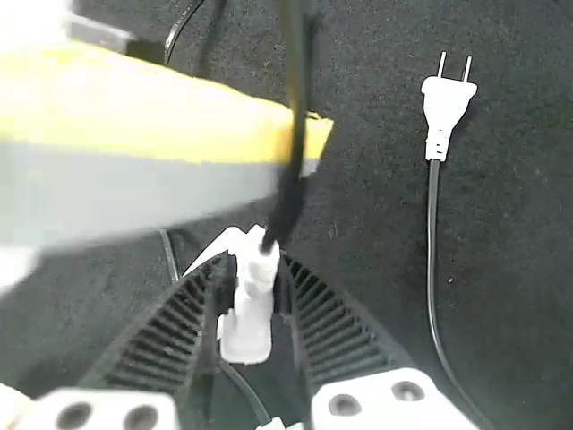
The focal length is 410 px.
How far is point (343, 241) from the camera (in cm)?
19.6
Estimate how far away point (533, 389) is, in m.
0.171
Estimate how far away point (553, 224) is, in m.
0.183
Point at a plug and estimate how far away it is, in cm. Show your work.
Location: (446, 96)
Endpoints: (424, 97), (462, 114)
Apparent span = √((462 − 424)² + (114 − 97)²) = 42 px
Real span ≈ 2.0 cm
Depth = focal length × real span ÷ apparent span = 410 × 2.0 ÷ 42 = 19.5 cm
